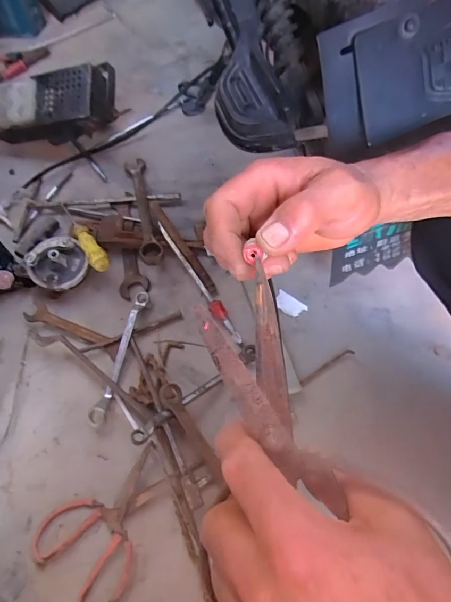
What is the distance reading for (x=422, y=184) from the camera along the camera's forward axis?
282 millimetres

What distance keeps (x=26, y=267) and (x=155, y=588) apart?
52.3 cm

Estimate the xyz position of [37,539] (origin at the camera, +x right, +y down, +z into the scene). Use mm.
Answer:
(-254, 321, 528)

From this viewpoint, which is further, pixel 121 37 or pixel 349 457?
pixel 121 37

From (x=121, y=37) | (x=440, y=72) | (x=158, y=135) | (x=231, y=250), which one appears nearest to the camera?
(x=231, y=250)

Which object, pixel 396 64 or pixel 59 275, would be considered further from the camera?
pixel 59 275

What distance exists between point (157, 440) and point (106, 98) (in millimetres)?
651

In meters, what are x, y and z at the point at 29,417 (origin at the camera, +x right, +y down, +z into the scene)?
(-0.300, 0.179, 0.599)

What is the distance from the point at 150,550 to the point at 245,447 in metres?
0.44

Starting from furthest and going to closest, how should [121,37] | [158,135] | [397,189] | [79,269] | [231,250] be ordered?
1. [121,37]
2. [158,135]
3. [79,269]
4. [397,189]
5. [231,250]

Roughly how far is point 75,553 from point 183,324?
0.35 meters

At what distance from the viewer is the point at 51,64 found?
1.01 meters

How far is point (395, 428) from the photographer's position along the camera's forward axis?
0.59m

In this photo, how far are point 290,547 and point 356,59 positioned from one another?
0.32 metres

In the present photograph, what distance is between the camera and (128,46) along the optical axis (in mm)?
1022

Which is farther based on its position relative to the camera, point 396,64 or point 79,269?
point 79,269

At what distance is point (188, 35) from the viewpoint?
3.441 ft

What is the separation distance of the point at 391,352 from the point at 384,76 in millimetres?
430

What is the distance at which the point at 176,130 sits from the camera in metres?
0.89

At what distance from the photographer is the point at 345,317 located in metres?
0.65

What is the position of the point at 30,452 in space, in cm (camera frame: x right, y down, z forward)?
(-28.8, 22.3, 57.9)

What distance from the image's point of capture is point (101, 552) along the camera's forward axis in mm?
520

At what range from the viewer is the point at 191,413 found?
22.88 inches
